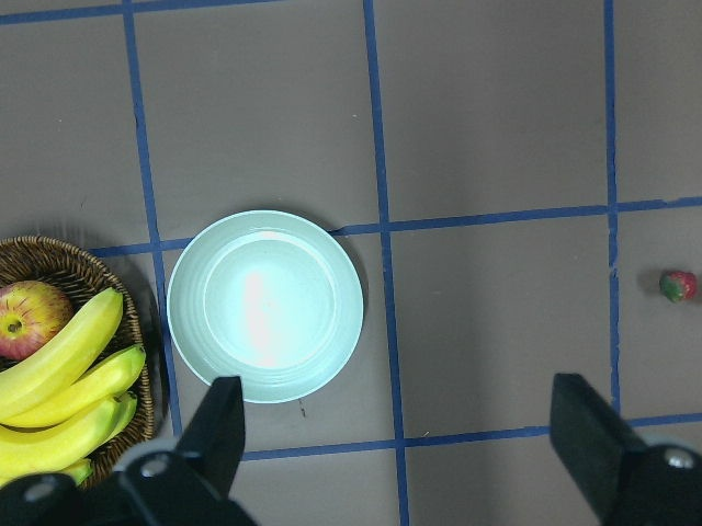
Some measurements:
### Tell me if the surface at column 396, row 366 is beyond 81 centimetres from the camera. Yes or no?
no

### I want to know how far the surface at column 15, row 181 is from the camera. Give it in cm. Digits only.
52.0

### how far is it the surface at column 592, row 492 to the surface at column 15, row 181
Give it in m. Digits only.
0.585

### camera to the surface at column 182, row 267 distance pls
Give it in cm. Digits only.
51.3

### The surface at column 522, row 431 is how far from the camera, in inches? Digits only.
22.2

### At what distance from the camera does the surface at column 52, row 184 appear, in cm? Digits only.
52.1

